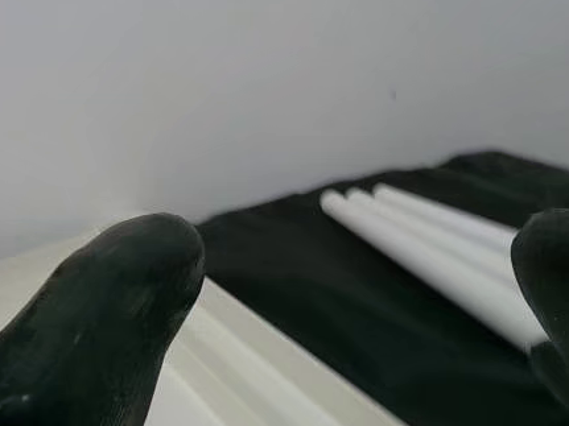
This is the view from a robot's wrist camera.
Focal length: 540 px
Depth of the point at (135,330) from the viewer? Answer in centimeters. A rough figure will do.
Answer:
7cm.
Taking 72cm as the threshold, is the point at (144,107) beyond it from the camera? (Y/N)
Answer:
N.
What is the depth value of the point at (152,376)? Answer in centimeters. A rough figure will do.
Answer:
8cm.
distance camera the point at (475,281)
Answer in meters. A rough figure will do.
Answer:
0.38m.
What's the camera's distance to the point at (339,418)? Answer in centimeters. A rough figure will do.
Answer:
27cm.
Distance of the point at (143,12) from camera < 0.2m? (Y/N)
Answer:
N.
